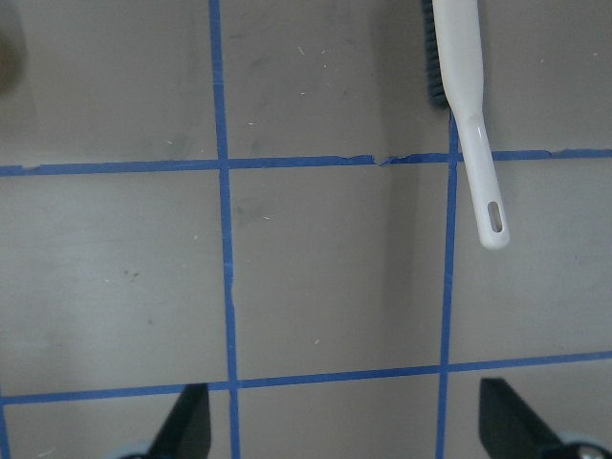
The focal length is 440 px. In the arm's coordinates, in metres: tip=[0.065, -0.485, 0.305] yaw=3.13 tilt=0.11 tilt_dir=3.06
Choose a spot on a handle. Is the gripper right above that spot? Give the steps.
Handle: at (491, 224)
Where the gripper would land: (290, 254)
Gap right in the picture ≈ 0.178 m
Gap up in the picture ≈ 0.034 m
Picture right, in the arm's axes = (cos(yaw), sin(yaw)) = (cos(3.13), sin(3.13)) = (-1.000, 0.012)
Picture up, in the arm's axes = (-sin(yaw), cos(yaw)) = (-0.012, -1.000)
Move = gap right · picture right + gap up · picture up = 0.178 · (-1.000, 0.012) + 0.034 · (-0.012, -1.000) = (-0.178, -0.032) m
New position = tip + move = (0.065, -0.485) + (-0.178, -0.032) = (-0.113, -0.517) m
Distance to move = √((-0.178)² + (-0.032)²) = 0.181 m
Lined up (within 0.02 m)? 0.181 ≥ 0.02, so no
